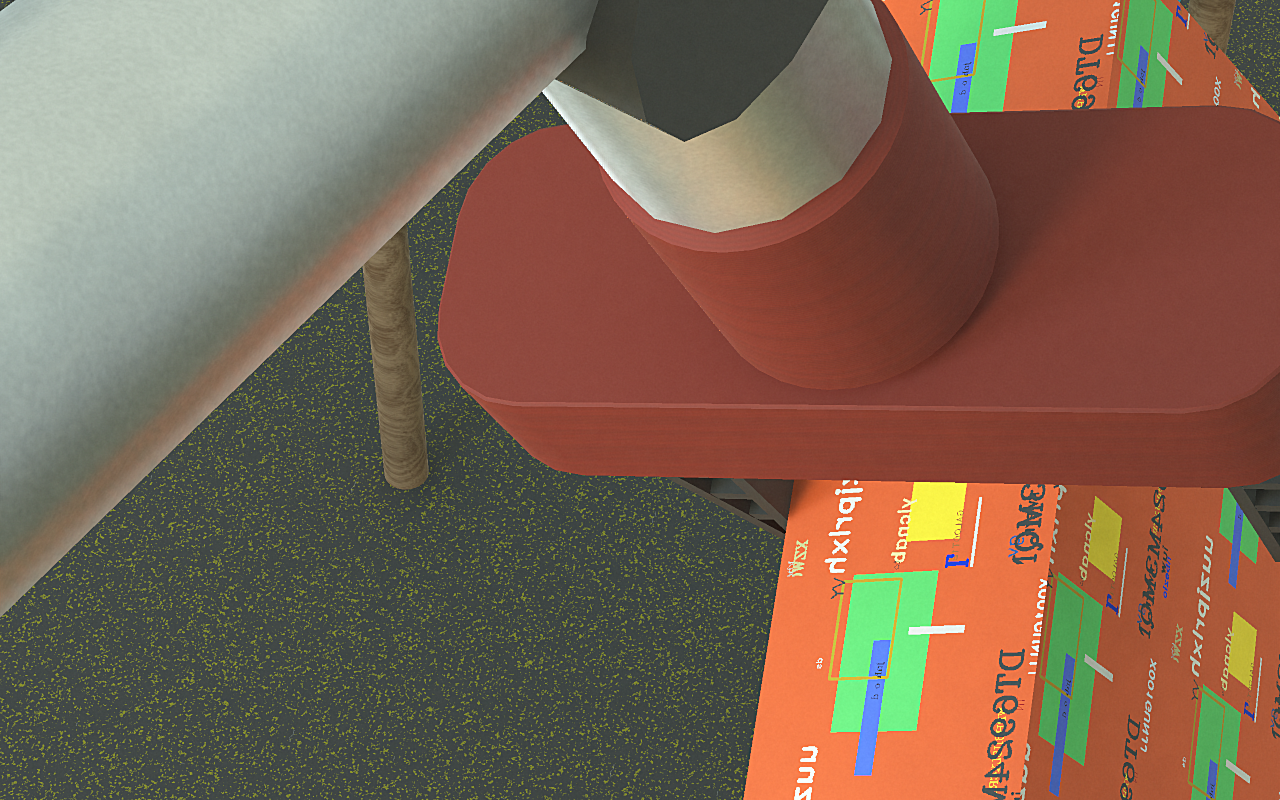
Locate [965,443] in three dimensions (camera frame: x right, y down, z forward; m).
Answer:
(0.052, 0.007, 0.499)

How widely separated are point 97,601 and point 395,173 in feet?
5.329

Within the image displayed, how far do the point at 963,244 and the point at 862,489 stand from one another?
4.99 inches

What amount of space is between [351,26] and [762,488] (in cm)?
27.6

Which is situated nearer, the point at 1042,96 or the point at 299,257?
the point at 299,257

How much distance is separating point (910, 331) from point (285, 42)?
0.180 meters

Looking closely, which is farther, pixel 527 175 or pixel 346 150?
pixel 527 175

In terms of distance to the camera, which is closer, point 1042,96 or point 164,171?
point 164,171

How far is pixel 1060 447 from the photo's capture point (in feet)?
1.619

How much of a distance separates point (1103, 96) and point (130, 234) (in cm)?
33.7

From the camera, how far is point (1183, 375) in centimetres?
47.4

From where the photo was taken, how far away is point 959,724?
56.5cm

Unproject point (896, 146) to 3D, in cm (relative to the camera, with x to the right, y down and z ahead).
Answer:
(3.7, -3.6, 44.9)

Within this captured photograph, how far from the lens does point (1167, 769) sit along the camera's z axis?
0.601m

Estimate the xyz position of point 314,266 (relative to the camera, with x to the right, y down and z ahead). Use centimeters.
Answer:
(-3.3, -1.4, 32.2)

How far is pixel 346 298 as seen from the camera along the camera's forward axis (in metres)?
2.084

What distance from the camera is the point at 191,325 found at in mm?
303

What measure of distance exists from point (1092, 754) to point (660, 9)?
0.807 feet

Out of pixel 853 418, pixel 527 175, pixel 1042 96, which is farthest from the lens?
pixel 1042 96

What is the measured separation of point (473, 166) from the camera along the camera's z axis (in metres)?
2.164

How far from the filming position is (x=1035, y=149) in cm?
50.0

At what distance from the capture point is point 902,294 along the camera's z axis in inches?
18.56

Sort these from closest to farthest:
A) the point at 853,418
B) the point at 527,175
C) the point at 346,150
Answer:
the point at 346,150, the point at 853,418, the point at 527,175
